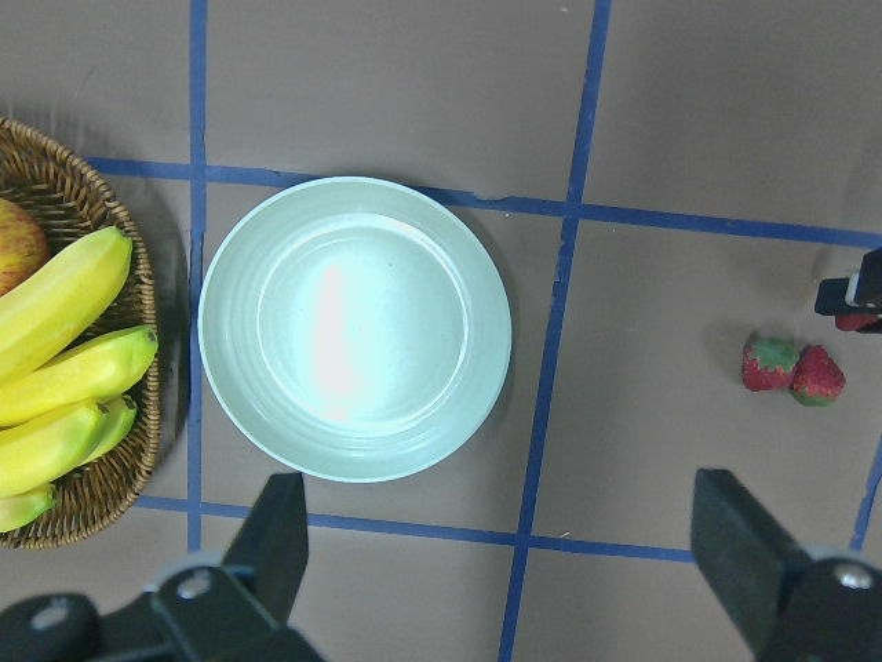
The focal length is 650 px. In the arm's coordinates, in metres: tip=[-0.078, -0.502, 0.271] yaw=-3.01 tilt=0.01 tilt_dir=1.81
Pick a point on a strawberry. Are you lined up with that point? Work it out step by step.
Strawberry: pixel (769, 357)
Spot straight below the gripper: (478, 302)
Gap right in the picture: about 0.183 m
Gap up in the picture: about -0.036 m
Picture right, in the arm's axes = (cos(yaw), sin(yaw)) = (cos(-3.01), sin(-3.01)) = (-0.991, -0.131)
Picture up, in the arm's axes = (-sin(yaw), cos(yaw)) = (0.131, -0.991)
Move = gap right * picture right + gap up * picture up = 0.183 * (-0.991, -0.131) + (-0.036) * (0.131, -0.991) = (-0.186, 0.012) m
New position = tip + move = (-0.078, -0.502) + (-0.186, 0.012) = (-0.264, -0.490) m
Distance to move = sqrt((-0.186)^2 + 0.012^2) = 0.186 m
Lined up (within 0.02 m)? 0.186 >= 0.02, so no
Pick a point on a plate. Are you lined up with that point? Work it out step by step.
Plate: pixel (356, 317)
Spot straight below the gripper: (478, 302)
Gap right in the picture: about -0.080 m
Gap up in the picture: about -0.011 m
Picture right, in the arm's axes = (cos(yaw), sin(yaw)) = (cos(-3.01), sin(-3.01)) = (-0.991, -0.131)
Picture up, in the arm's axes = (-sin(yaw), cos(yaw)) = (0.131, -0.991)
Move = gap right * picture right + gap up * picture up = -0.080 * (-0.991, -0.131) + (-0.011) * (0.131, -0.991) = (0.078, 0.021) m
New position = tip + move = (-0.078, -0.502) + (0.078, 0.021) = (0.000, -0.481) m
Distance to move = sqrt(0.078^2 + 0.021^2) = 0.081 m
Lined up (within 0.02 m)? 0.081 >= 0.02, so no
